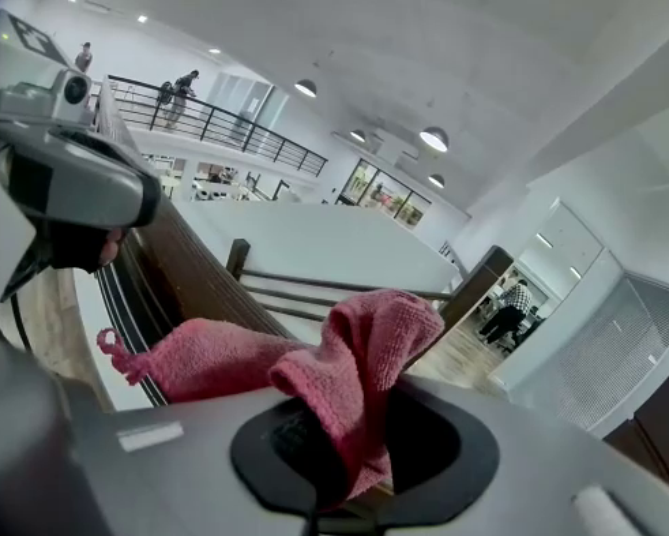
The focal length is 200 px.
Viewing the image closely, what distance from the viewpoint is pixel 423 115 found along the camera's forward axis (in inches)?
142.64

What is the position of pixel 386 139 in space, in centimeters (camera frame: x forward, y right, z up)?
(495.8, 129.2, 350.6)

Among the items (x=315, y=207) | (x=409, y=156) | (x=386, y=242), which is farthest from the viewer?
(x=409, y=156)

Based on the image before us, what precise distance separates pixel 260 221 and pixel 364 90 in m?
4.530

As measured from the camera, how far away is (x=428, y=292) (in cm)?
129.4

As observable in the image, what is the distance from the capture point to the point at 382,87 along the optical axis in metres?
3.558

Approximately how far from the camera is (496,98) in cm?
189.1

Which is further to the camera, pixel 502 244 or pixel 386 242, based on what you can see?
pixel 502 244

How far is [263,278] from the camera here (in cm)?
206.9

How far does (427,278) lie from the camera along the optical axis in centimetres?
131.2

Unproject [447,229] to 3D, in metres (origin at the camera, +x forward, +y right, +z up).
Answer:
(5.761, 3.509, 1.237)

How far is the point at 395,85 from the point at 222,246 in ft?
13.940

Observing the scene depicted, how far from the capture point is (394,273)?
55.92 inches

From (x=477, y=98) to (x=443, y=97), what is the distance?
27.93 inches

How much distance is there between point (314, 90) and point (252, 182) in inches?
272.53

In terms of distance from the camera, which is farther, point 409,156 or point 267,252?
point 409,156

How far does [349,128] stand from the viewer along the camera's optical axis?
20.809 feet

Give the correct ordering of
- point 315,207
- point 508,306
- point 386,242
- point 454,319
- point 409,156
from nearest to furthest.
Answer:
point 454,319, point 386,242, point 315,207, point 508,306, point 409,156

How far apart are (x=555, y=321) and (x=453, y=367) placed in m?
1.370

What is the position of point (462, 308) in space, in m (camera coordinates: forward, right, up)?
(1.129, 0.807, -0.263)

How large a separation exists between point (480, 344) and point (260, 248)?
339.9 cm

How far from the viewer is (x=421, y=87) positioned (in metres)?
2.827

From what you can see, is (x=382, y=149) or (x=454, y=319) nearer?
(x=454, y=319)
